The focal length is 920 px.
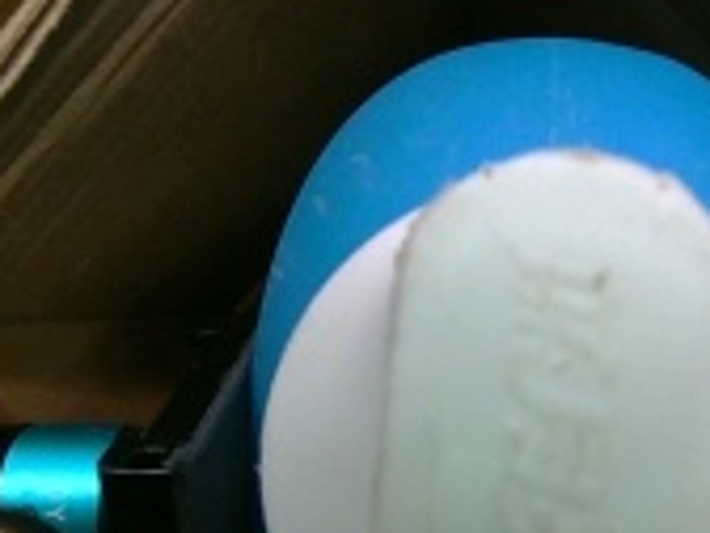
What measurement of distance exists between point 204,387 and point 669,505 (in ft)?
0.154

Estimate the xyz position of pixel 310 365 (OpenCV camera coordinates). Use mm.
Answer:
(-3, 8, 70)

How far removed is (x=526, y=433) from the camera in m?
0.063

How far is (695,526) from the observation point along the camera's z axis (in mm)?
62

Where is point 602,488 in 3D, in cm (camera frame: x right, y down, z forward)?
(1.7, 1.6, 6.2)

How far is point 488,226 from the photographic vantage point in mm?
63

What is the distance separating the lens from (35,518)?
0.074 meters

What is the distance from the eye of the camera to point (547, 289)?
0.063 meters

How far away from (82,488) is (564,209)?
4.7 centimetres

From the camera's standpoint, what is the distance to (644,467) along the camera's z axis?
0.203 feet

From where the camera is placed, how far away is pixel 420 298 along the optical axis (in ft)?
0.210

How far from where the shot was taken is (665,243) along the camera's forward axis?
0.062 metres

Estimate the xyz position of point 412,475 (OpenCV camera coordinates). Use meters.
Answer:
(0.004, 0.015, 0.064)

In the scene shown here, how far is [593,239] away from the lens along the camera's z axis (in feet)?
0.206
